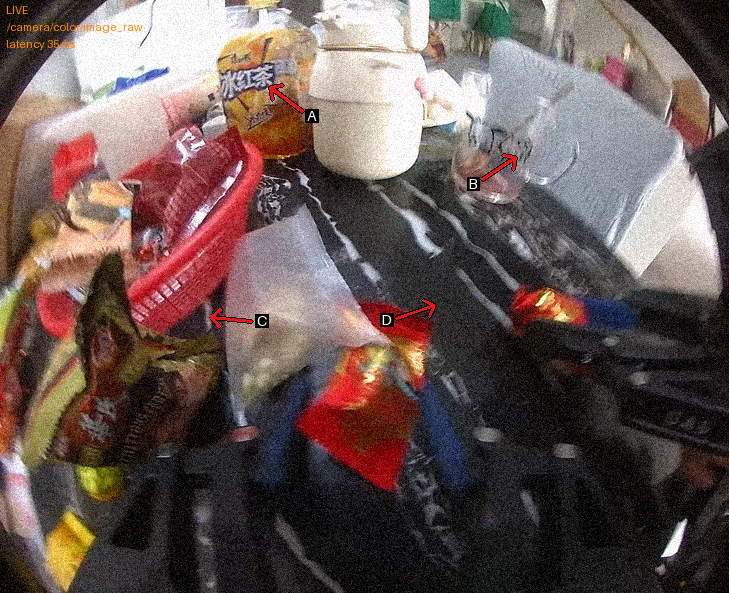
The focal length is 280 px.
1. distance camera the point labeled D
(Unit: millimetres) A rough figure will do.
156 millimeters.
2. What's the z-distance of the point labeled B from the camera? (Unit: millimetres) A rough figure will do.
176 millimeters.
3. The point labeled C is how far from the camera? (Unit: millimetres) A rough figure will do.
147 millimeters.
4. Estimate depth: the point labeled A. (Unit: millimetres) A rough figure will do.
184 millimeters.
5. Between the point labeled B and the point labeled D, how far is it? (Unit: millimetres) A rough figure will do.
146 millimeters.
